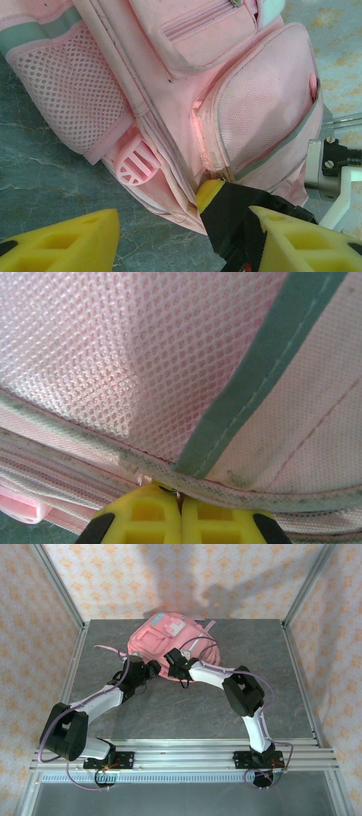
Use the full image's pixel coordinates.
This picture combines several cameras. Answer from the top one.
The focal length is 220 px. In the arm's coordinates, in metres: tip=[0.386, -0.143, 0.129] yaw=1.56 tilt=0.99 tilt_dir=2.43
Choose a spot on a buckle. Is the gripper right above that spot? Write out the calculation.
Buckle: at (136, 167)
Going straight down, the gripper lands at: (81, 206)
Offset right in the picture ≈ 0.025 m
Offset up in the picture ≈ 0.030 m
Picture right, in the arm's axes = (cos(yaw), sin(yaw)) = (cos(1.56), sin(1.56)) = (0.011, 1.000)
Picture up, in the arm's axes = (-sin(yaw), cos(yaw)) = (-1.000, 0.011)
Move = offset right · picture right + offset up · picture up = 0.025 · (0.011, 1.000) + 0.030 · (-1.000, 0.011) = (-0.030, 0.025) m
New position = tip + move = (0.386, -0.143) + (-0.030, 0.025) = (0.356, -0.118) m
Distance to move = √((-0.030)² + 0.025²) = 0.039 m
Lined up (within 0.02 m)? 0.039 ≥ 0.02, so no
